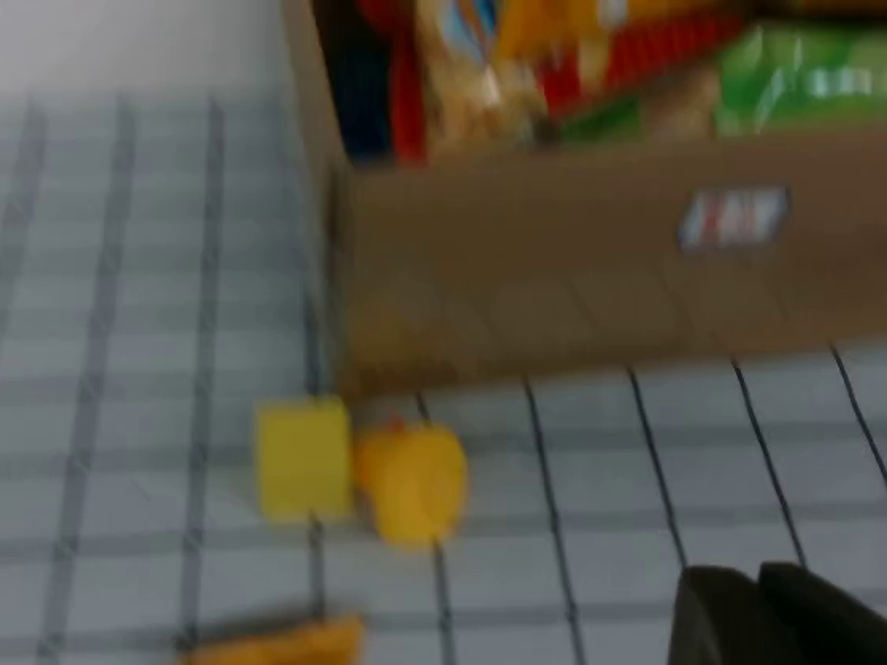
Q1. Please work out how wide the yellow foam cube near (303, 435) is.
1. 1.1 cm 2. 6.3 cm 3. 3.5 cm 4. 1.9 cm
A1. 3

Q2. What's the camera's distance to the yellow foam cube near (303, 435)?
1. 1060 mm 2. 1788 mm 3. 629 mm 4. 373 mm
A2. 4

